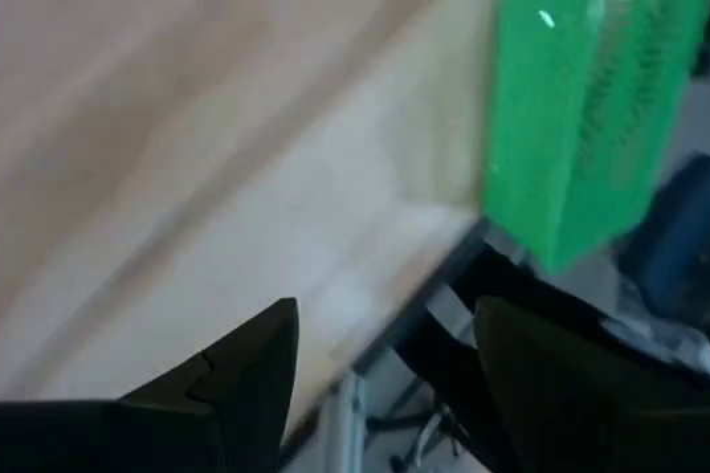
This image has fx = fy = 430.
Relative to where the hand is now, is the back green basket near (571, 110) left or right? right
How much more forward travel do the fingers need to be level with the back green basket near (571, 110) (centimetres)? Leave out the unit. 12.2
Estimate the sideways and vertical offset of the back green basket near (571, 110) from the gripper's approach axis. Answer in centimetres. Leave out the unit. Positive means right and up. 9.9, 4.5
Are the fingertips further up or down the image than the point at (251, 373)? up
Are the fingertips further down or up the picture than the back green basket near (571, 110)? down
